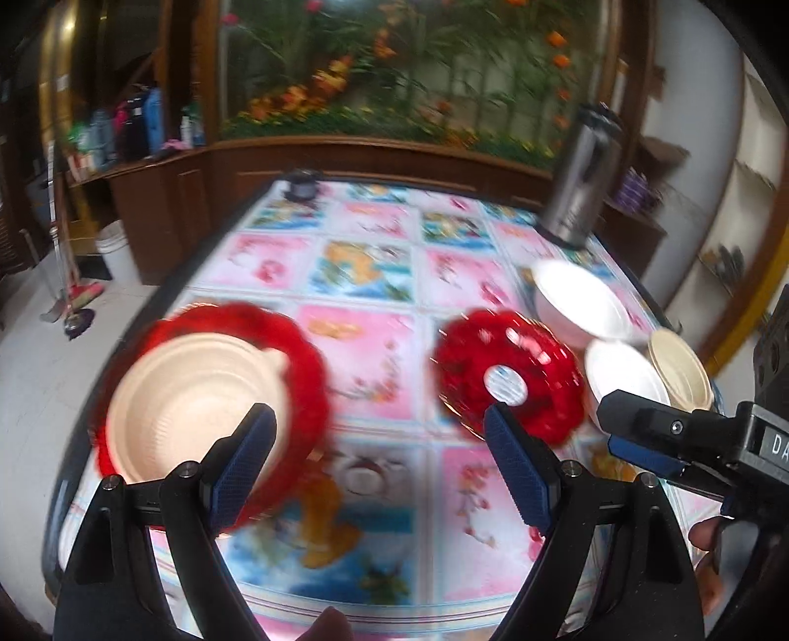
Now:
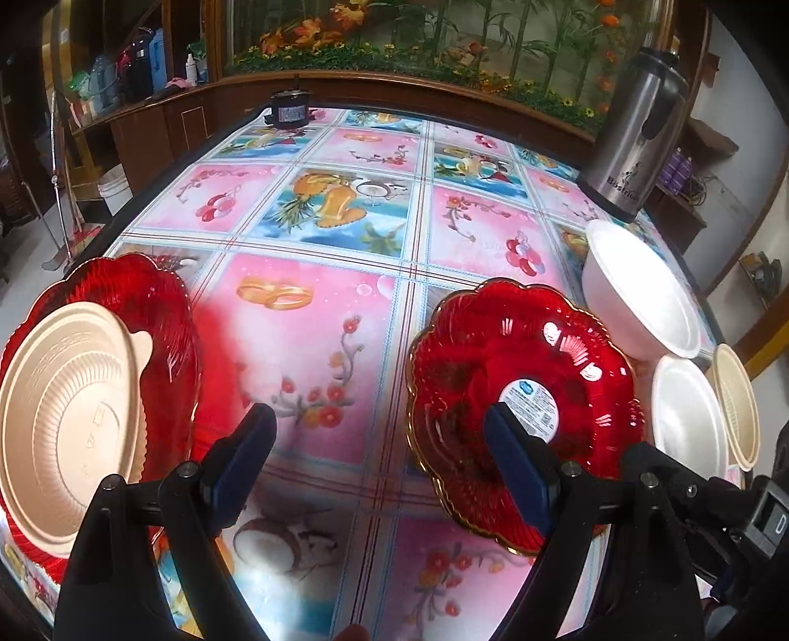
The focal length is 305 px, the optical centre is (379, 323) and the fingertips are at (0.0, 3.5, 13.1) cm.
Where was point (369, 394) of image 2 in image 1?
[410, 383]
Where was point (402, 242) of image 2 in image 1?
[411, 292]
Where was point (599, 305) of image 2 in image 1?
[546, 317]
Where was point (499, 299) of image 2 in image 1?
[478, 322]
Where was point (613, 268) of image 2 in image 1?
[553, 293]
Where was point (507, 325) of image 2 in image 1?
[485, 336]
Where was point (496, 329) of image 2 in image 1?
[478, 338]
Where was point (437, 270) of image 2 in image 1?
[437, 308]
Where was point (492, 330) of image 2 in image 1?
[476, 339]
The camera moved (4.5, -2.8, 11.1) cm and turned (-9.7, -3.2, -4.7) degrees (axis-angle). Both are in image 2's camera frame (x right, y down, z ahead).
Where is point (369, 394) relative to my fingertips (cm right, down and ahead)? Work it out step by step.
In image 1: (410, 383)
Lens distortion: small
Without the rotation = (410, 383) rotated by (9.7, 3.2, 4.7) degrees = (424, 334)
Disparity in y = 334 - 394 = -60 px
Pixels from centre = 334 - 323 = 11 px
Depth = (focal length · move down - pixels from centre · move ahead) / disparity = (305 · (-2.8) - 11 · 11.1) / (-60) = (-854 - 122.1) / (-60) = -976.1 / (-60) = 16.3 cm
Right of the camera = (x - centre x) · depth / focal length = (369 - 379) · 16.3 / 305 = -0.5 cm
Down from the camera = (y - centre y) · depth / focal length = (394 - 323) · 16.3 / 305 = 3.8 cm
From the fingertips = (right, down, depth) - fingertips = (-0.5, 3.8, 16.3) - (0.0, 3.5, 13.1) = (-0.5, 0.3, 3.2) cm
Between the fingers? no
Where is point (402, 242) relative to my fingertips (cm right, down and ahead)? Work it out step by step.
In image 1: (411, 292)
Lens distortion: small
Without the rotation = (411, 292) rotated by (9.7, 3.2, 4.7) degrees = (434, 242)
Disparity in x = 434 - 402 = 32 px
Pixels from centre = 434 - 379 = 55 px
Depth = (focal length · move right - pixels from centre · move ahead) / disparity = (305 · 4.5 - 55 · 11.1) / 32 = (1372.5 - 610.5) / 32 = 762 / 32 = 23.8 cm
Right of the camera = (x - centre x) · depth / focal length = (402 - 379) · 23.8 / 305 = 1.8 cm
Down from the camera = (y - centre y) · depth / focal length = (242 - 323) · 23.8 / 305 = -6.3 cm
From the fingertips = (right, down, depth) - fingertips = (1.8, -6.3, 23.8) - (0.0, 3.5, 13.1) = (1.8, -9.8, 10.7) cm
Between the fingers? no
